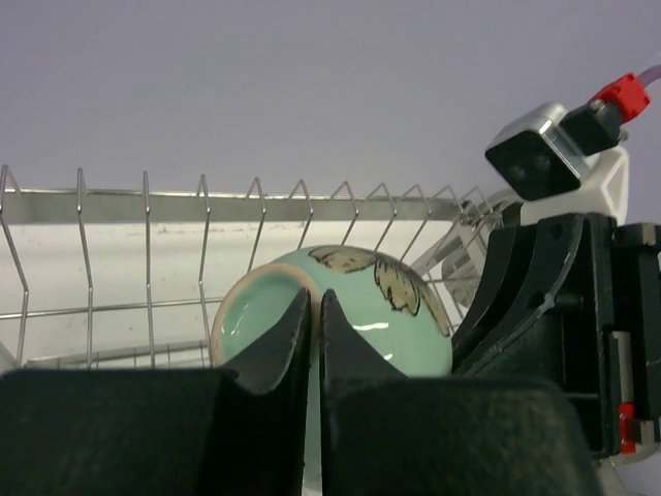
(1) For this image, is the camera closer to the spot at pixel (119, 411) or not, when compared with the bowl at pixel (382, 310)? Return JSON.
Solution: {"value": true}
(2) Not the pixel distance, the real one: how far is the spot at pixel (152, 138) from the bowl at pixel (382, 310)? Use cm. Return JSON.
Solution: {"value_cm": 47.1}
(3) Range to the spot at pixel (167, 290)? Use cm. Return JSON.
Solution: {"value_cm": 58.1}
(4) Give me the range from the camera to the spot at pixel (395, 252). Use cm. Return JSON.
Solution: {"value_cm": 78.7}
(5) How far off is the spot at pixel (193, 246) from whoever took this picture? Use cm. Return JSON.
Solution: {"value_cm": 63.3}
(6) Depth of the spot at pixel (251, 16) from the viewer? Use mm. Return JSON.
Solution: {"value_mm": 413}
